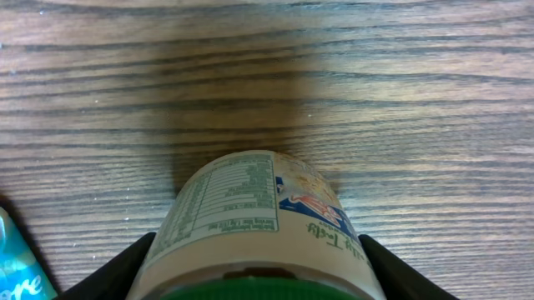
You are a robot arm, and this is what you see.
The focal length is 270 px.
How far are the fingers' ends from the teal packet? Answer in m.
0.105 m.
